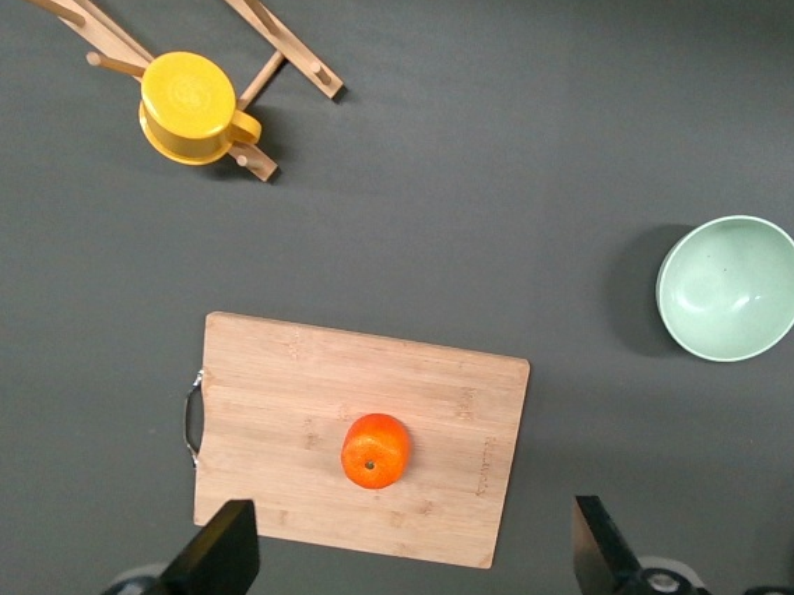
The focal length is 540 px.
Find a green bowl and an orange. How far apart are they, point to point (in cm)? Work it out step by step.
Green bowl: at (731, 287), depth ≈ 53.6 cm
Orange: at (378, 447), depth ≈ 51.2 cm
Difference across the image ≈ 38.1 cm
Depth difference = 53.6 − 51.2 = 2.4 cm
Distance = √(difference across the image² + depth difference²) = √(38.1² + 2.4²) = 38.2 cm
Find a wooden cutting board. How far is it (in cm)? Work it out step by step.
Location: (287, 386)
Opposite edges: (205, 417), (510, 465)
Size in the image = √((510 − 205)² + (465 − 417)²) = 309 px
Physical size ≈ 32.6 cm
Depth = focal length × physical size ÷ size in the image = 540 × 32.6 ÷ 309 = 57.0 cm
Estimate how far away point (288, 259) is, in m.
0.547
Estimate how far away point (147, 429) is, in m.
0.582
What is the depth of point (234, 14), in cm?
50.3
